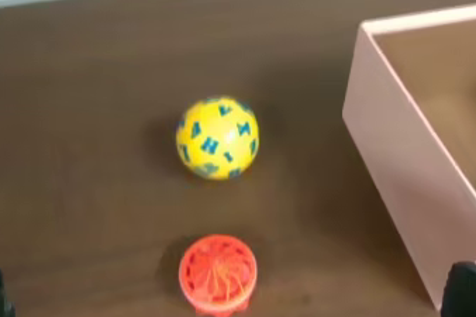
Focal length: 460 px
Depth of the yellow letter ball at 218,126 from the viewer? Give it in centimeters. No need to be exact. 34
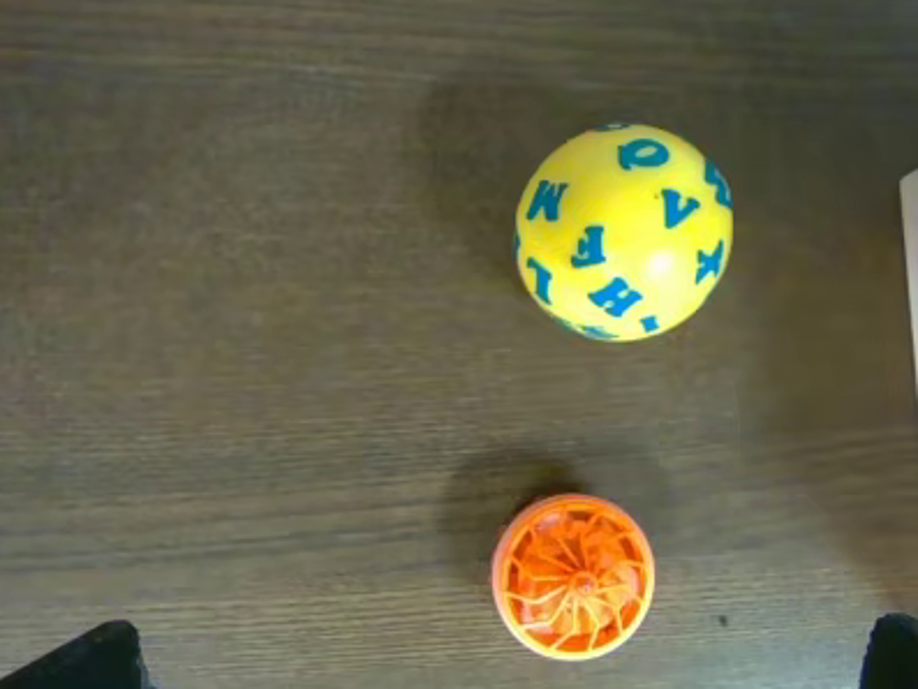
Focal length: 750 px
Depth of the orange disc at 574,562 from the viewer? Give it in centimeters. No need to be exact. 23
